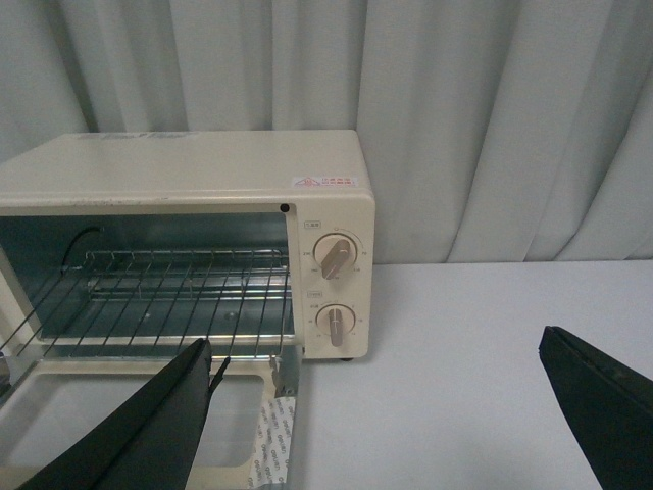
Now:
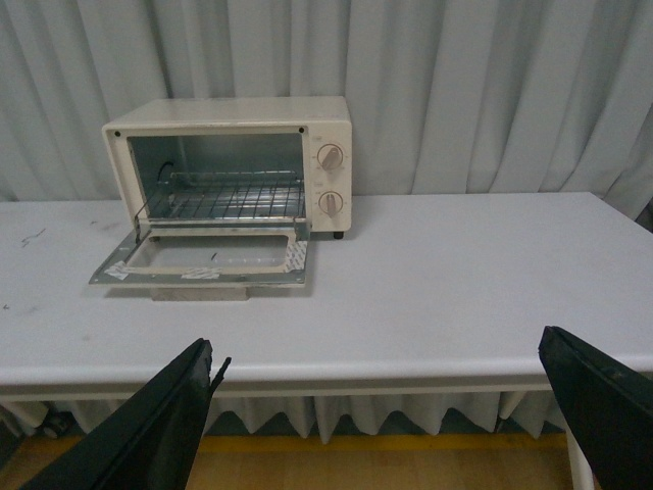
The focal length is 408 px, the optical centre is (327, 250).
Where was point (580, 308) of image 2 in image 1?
[581, 309]
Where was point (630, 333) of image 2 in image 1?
[631, 334]
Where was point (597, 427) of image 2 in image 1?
on the gripper
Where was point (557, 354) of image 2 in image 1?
on the gripper
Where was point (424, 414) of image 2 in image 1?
hidden
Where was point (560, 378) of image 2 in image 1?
on the gripper
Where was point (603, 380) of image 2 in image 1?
on the gripper
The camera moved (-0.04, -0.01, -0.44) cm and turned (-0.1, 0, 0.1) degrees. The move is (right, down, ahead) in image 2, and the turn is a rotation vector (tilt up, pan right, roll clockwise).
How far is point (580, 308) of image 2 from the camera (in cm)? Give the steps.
In image 1: (581, 309)
Lens distortion: small
With the camera's turn undone = (581, 309) rotated by (0.1, 0, -0.1) degrees = (581, 308)
Disparity in x = 581 - 580 = 1 px, too small to triangulate
Depth ≈ 52.2 cm
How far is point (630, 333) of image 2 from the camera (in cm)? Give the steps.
In image 1: (631, 334)
Lens distortion: small
With the camera's turn undone = (631, 334) rotated by (0.1, 0, -0.1) degrees = (631, 333)
Disparity in x = 631 - 630 = 1 px, too small to triangulate
Depth ≈ 48.4 cm
